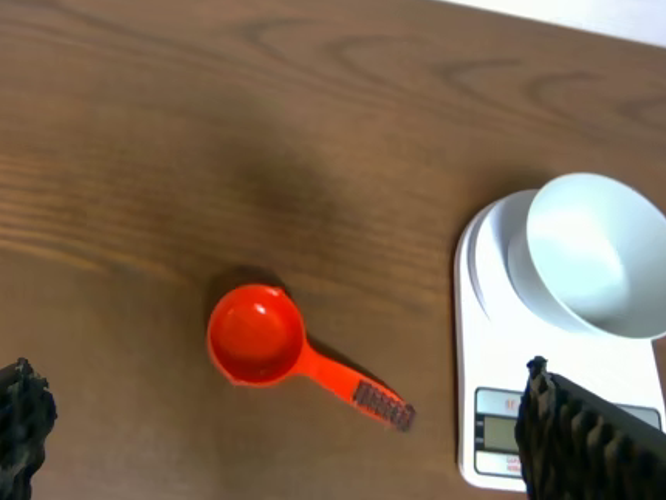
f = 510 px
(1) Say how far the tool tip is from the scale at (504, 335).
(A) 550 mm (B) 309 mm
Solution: (B)
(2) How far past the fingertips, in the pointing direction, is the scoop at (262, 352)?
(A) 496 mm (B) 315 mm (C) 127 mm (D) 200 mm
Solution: (D)
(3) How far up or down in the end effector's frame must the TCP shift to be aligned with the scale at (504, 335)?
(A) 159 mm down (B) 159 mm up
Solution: (A)
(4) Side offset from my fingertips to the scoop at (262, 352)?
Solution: 18 mm left
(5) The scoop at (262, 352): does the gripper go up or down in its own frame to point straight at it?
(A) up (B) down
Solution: (B)
